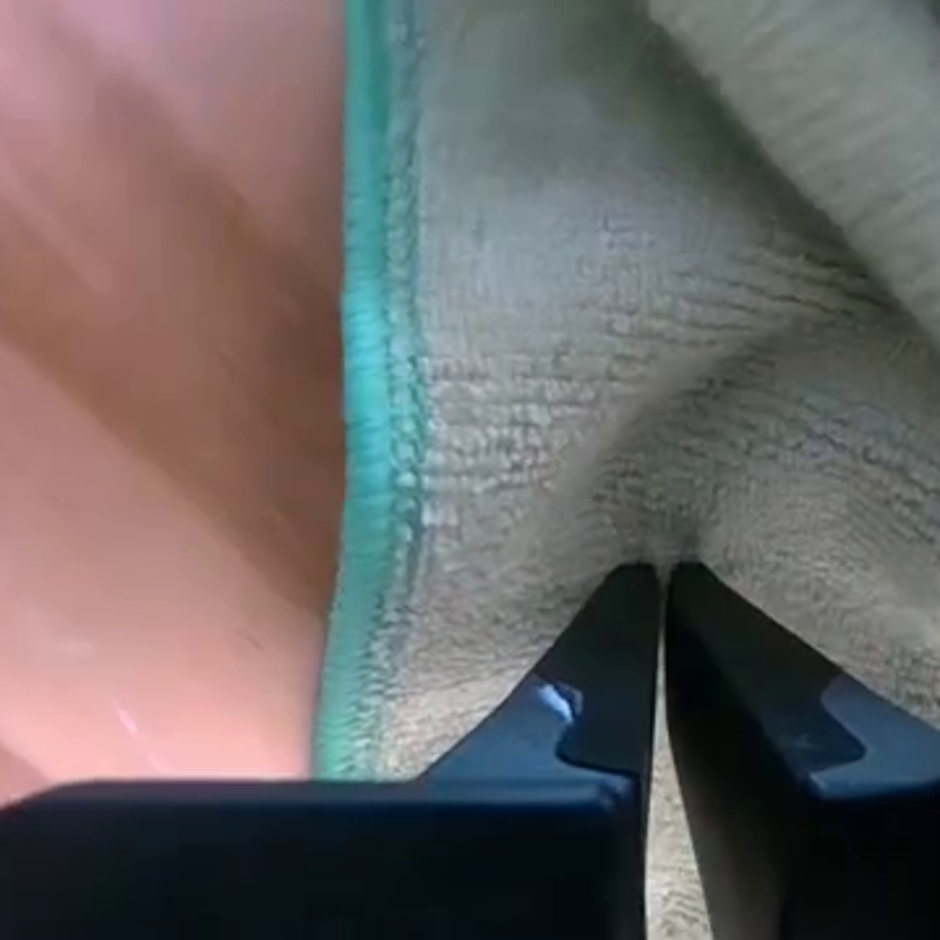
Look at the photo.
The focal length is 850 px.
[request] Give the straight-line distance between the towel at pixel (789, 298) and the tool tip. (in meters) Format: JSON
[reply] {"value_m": 0.044}
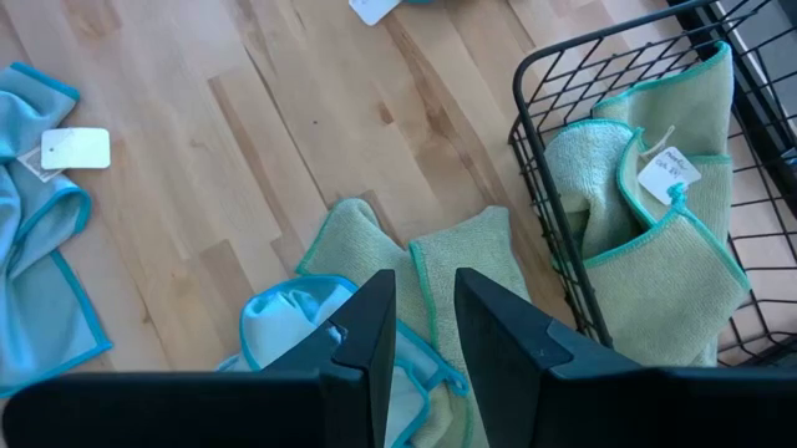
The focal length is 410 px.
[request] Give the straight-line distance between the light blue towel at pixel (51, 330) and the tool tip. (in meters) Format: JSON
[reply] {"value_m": 0.382}
